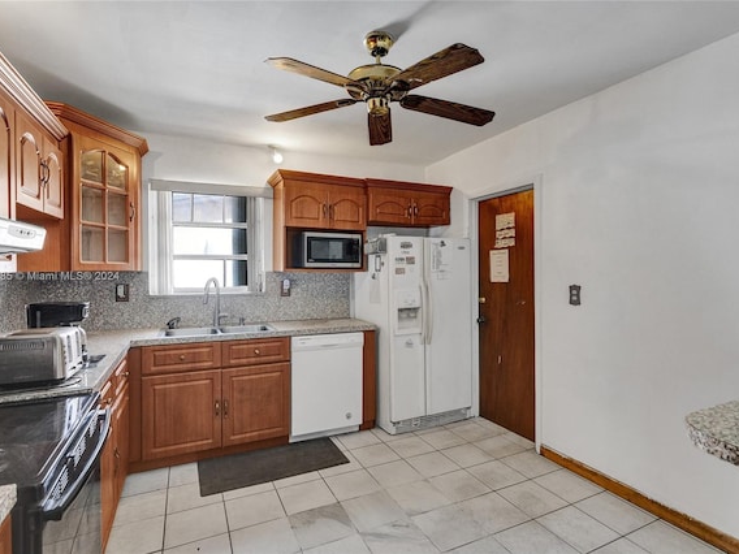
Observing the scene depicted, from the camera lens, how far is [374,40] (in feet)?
6.12

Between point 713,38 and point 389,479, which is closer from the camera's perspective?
point 713,38

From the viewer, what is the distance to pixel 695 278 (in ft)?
6.81

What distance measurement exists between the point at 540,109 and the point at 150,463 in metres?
3.63

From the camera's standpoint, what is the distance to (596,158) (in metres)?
2.57

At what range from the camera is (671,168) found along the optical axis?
218 cm

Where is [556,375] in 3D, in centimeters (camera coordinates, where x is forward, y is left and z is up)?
(287, -132, -69)

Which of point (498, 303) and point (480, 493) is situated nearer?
point (480, 493)

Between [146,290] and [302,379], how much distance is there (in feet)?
4.71

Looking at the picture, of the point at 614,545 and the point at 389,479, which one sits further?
the point at 389,479

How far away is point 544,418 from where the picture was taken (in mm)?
2962

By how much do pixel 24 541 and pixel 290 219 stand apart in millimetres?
2676

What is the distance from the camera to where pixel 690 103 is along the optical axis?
6.88ft

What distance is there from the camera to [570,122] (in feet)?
8.98

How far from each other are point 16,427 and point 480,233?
335 centimetres

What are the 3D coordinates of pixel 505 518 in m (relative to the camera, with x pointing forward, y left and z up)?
(2.24, -0.75, -1.32)

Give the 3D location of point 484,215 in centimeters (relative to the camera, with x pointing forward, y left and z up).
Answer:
(368, -104, 56)

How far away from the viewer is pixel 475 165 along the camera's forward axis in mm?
3623

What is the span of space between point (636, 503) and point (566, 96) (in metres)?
2.49

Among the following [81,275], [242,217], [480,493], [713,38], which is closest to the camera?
[713,38]

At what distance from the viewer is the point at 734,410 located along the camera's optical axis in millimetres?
1160

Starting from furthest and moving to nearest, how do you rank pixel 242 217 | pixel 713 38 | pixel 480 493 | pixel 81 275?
pixel 242 217 → pixel 81 275 → pixel 480 493 → pixel 713 38

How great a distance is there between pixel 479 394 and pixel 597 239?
184 centimetres
